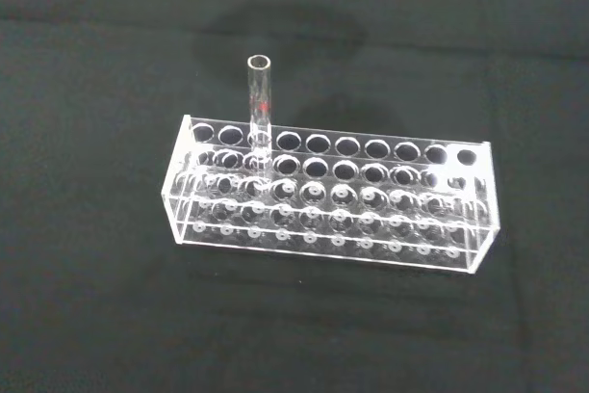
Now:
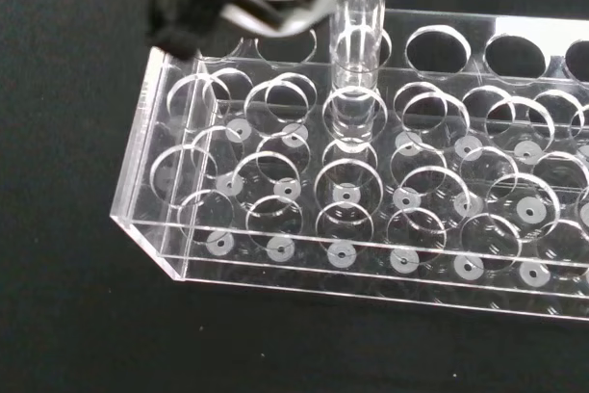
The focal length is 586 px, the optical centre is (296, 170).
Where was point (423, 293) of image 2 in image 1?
[290, 249]
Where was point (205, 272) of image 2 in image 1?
[192, 238]
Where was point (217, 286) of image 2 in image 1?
[197, 246]
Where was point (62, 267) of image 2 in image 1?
[124, 237]
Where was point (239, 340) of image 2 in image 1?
[205, 268]
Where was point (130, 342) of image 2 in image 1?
[156, 268]
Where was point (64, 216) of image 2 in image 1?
[125, 216]
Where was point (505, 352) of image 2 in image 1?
[324, 273]
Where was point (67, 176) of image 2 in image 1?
[127, 199]
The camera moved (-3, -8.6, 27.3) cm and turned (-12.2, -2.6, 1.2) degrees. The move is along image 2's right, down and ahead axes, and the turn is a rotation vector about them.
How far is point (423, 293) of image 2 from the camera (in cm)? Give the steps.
Match in image 1: (290, 249)
Lens distortion: small
Without the rotation = (290, 249) rotated by (12.2, 2.6, -1.2) degrees = (317, 123)
Disparity in y = 123 - 293 = -170 px
Pixels from centre = 123 - 170 = -47 px
Depth = (focal length · move down - pixels from centre · move ahead) / disparity = (586 · (-8.6) - (-47) · 27.3) / (-170) = (-5039.6 - (-1283.1)) / (-170) = -3756.5 / (-170) = 22.1 cm
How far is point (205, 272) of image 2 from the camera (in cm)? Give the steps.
Match in image 1: (192, 238)
Lens distortion: small
Without the rotation = (192, 238) rotated by (12.2, 2.6, -1.2) degrees = (220, 115)
Disparity in y = 115 - 272 = -157 px
Pixels from centre = 115 - 170 = -55 px
Depth = (focal length · move down - pixels from centre · move ahead) / disparity = (586 · (-8.6) - (-55) · 27.3) / (-157) = (-5039.6 - (-1501.5)) / (-157) = -3538.1 / (-157) = 22.5 cm
